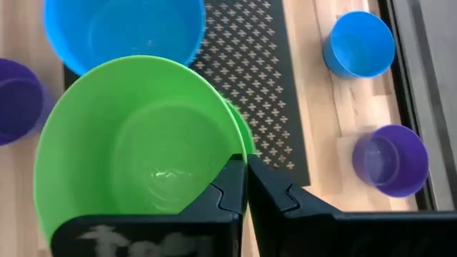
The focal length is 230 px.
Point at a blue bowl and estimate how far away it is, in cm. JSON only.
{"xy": [101, 31], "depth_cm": 21.7}
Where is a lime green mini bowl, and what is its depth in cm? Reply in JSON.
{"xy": [140, 140], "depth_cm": 15.4}
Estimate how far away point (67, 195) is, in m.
0.13
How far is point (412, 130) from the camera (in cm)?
42.2
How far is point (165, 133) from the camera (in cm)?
15.3
